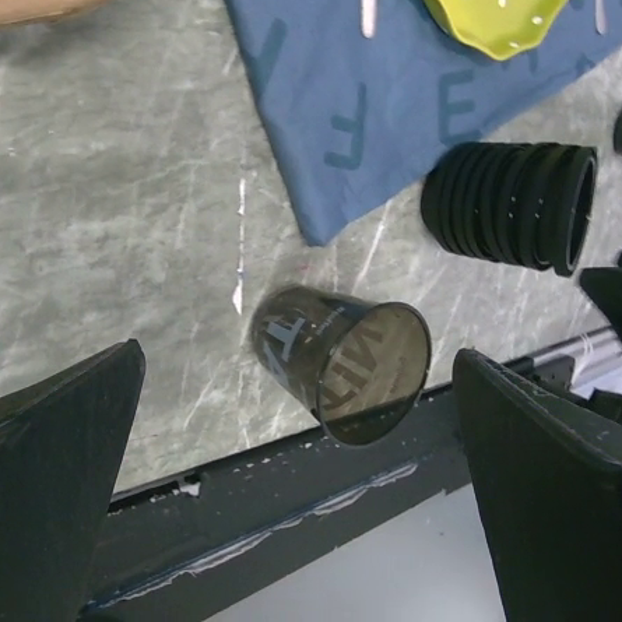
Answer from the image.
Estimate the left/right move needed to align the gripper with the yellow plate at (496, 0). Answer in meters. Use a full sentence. The TCP must translate sideways to align with the yellow plate at (496, 0), by 0.139 meters to the right.
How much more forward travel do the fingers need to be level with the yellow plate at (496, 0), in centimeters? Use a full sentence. Looking down the gripper's axis, the fingertips are behind the yellow plate at (496, 0) by 35.6 centimeters.
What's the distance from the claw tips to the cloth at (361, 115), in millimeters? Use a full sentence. The Euclidean distance from the gripper fingertips to the cloth at (361, 115) is 256 millimeters.
